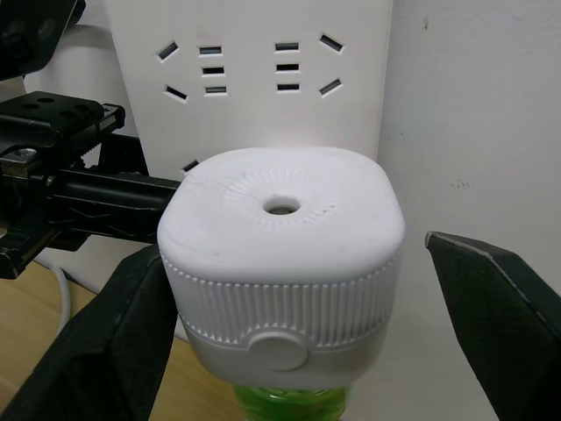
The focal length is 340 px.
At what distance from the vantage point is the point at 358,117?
0.389 feet

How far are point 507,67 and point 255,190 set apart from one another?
0.417ft

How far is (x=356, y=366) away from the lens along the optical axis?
0.255ft

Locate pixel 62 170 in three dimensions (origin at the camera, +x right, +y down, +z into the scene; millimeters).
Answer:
(-76, -14, 118)

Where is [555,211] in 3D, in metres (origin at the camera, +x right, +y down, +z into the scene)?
(0.135, 0.000, 0.165)

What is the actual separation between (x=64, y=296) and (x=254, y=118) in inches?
13.91

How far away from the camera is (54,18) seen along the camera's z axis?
10.9cm

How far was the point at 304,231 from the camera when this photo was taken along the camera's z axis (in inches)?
2.89

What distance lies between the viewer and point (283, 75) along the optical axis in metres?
0.111

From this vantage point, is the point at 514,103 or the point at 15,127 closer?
the point at 15,127

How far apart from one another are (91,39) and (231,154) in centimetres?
16.9

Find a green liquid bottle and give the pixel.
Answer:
[280,399]

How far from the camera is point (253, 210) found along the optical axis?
0.267 ft

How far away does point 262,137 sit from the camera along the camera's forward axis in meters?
0.122

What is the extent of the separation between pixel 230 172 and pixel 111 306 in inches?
1.81

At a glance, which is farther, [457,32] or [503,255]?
[457,32]

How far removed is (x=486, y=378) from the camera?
0.247 ft

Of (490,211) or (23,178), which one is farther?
(490,211)
